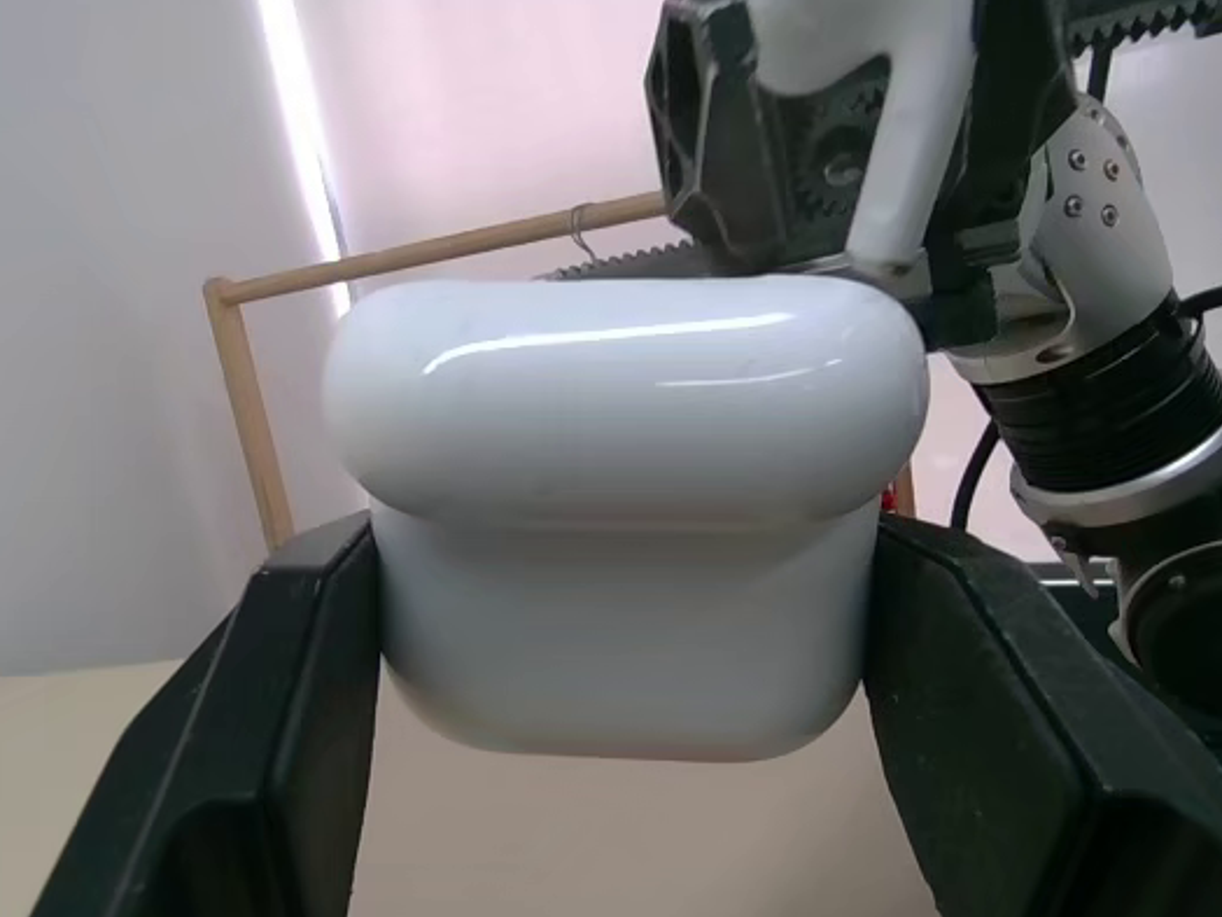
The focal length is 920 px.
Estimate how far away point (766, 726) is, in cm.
8.9
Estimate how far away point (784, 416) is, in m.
0.07
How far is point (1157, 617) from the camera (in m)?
0.27
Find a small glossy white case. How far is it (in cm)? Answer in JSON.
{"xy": [626, 477], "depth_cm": 7.4}
